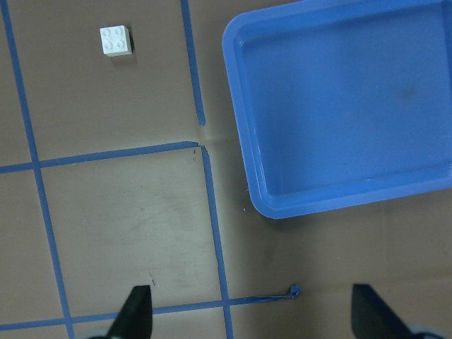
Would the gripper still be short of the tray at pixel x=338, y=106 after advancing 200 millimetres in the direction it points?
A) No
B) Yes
B
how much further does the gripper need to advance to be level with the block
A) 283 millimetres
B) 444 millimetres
A
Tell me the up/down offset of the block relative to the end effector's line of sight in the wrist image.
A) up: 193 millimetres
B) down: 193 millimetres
A
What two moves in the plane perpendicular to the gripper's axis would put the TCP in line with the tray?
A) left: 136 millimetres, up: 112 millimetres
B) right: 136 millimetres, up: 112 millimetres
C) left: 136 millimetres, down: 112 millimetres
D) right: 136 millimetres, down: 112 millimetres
B
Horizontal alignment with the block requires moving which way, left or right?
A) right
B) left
B
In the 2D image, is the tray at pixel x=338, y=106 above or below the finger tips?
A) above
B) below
A
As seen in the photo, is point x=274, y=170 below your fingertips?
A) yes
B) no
B
